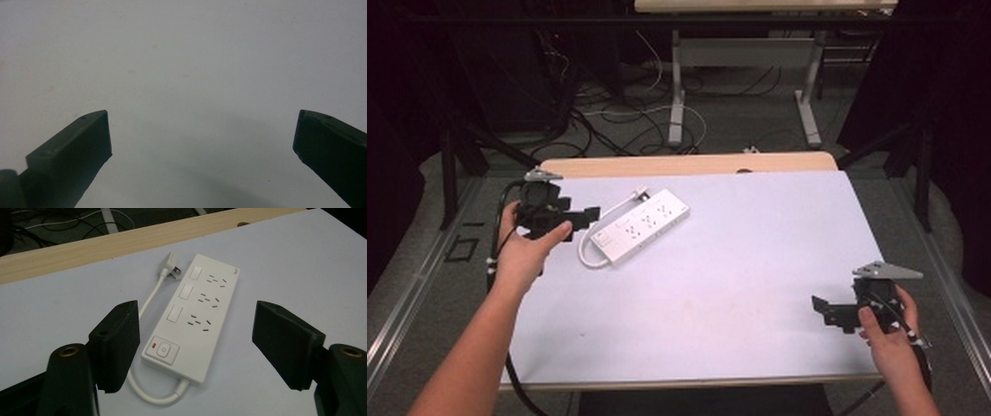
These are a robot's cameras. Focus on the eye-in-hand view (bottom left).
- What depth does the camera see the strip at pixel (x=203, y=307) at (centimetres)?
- 28.5 cm.
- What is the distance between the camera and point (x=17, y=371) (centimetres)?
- 23.3 cm.
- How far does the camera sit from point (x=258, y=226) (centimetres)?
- 46.1 cm.
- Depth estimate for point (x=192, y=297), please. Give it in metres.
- 0.292 m.
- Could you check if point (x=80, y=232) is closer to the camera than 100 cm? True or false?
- False.
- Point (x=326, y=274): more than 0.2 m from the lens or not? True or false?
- True.
